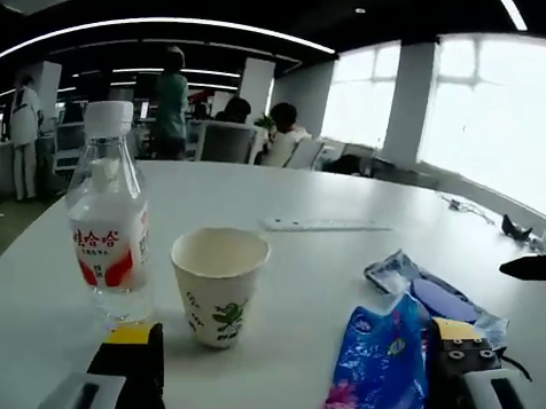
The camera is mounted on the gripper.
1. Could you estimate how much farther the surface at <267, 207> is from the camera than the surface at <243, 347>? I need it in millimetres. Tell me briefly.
335 mm.
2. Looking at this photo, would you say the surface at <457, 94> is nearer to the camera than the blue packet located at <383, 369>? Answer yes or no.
no
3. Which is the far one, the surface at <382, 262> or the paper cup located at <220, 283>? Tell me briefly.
It's the surface at <382, 262>.
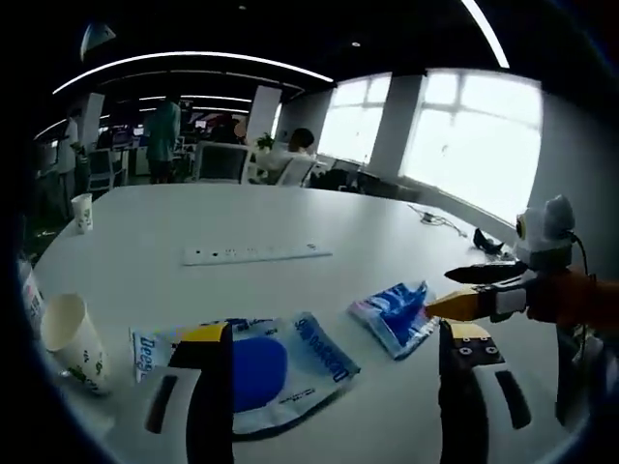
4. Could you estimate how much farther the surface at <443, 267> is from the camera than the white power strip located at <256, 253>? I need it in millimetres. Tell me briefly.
135 mm.
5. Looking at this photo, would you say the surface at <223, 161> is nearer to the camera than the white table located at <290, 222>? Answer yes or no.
no
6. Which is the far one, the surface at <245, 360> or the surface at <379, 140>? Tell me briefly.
It's the surface at <379, 140>.
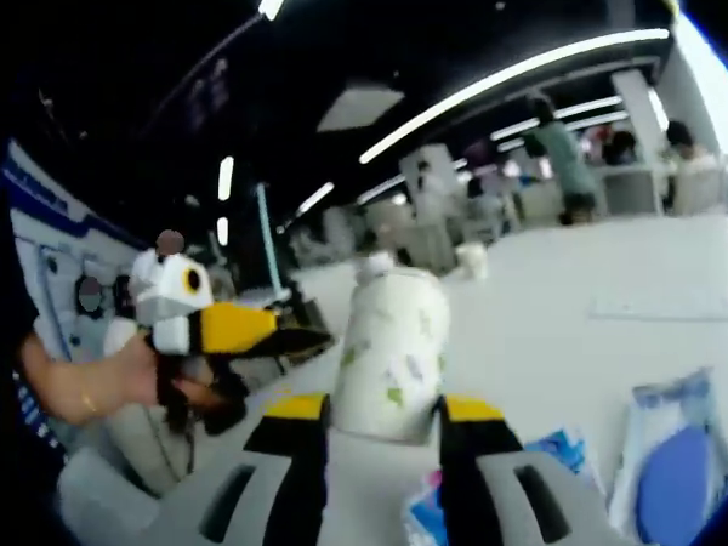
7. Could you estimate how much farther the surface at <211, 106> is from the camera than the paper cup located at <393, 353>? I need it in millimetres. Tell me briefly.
381 mm.
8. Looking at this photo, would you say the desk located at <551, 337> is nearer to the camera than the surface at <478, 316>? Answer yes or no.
yes
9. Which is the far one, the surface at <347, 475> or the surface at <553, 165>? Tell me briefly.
It's the surface at <553, 165>.
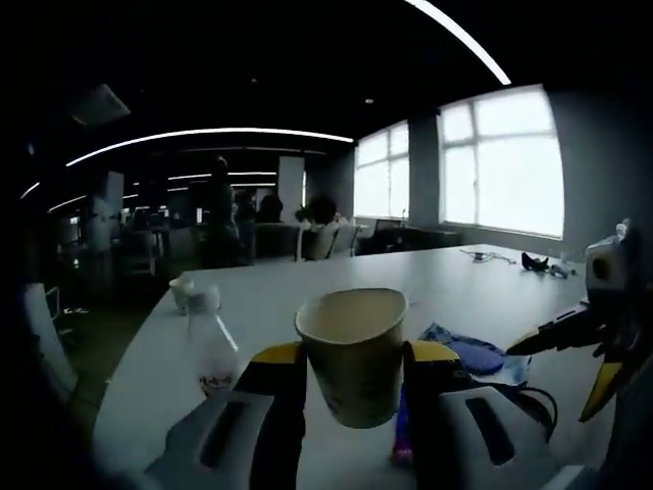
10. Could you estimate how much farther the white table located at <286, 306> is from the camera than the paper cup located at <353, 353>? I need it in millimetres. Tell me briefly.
432 mm.
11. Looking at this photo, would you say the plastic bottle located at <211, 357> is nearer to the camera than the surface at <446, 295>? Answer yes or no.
yes
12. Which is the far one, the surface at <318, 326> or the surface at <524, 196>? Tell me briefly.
It's the surface at <524, 196>.
